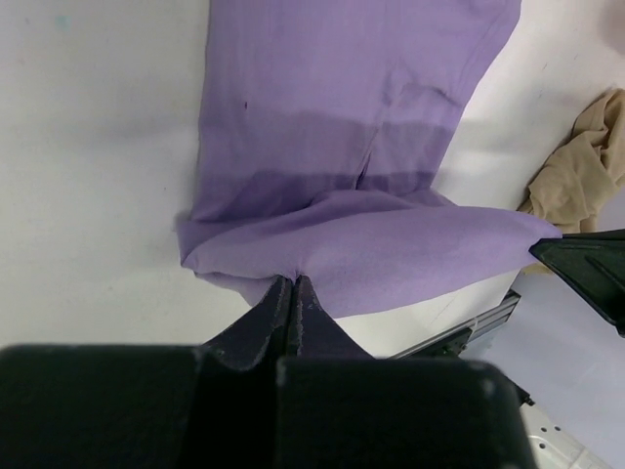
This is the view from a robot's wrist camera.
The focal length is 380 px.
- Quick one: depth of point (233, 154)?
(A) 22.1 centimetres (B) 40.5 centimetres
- A
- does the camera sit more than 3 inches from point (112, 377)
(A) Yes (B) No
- B
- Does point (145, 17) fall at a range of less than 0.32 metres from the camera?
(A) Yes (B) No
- A
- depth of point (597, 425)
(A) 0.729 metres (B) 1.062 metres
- A
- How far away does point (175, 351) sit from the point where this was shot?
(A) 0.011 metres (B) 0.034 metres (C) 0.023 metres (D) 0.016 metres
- B
